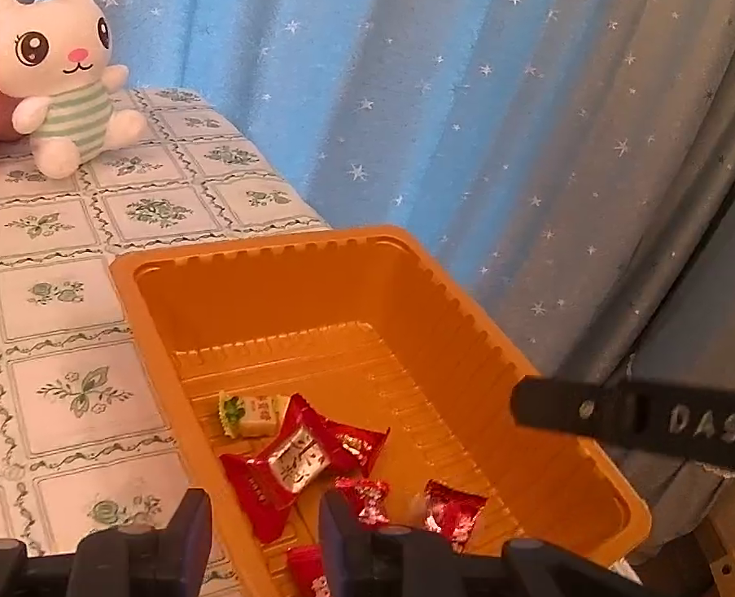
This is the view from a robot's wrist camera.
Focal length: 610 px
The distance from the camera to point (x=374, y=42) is 0.801 meters.
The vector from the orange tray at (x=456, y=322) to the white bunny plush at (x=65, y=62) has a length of 0.369 meters.
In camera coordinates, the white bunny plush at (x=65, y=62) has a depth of 0.430 meters.
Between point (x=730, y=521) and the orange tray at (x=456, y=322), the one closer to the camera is the orange tray at (x=456, y=322).
